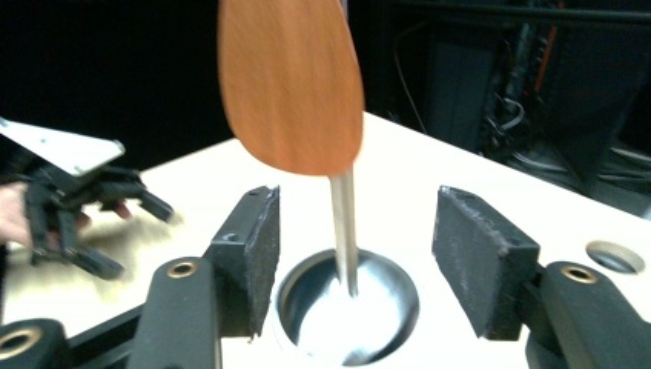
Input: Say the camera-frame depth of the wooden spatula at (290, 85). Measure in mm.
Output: roughly 145mm
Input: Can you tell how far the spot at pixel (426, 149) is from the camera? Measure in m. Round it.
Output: roughly 0.52m
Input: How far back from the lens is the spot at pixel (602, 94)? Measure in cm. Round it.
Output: roughly 122cm
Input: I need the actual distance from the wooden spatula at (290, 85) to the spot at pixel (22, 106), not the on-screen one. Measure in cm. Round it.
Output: roughly 99cm
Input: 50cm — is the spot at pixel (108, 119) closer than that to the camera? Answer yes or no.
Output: no
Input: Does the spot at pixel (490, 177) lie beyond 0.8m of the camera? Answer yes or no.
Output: no
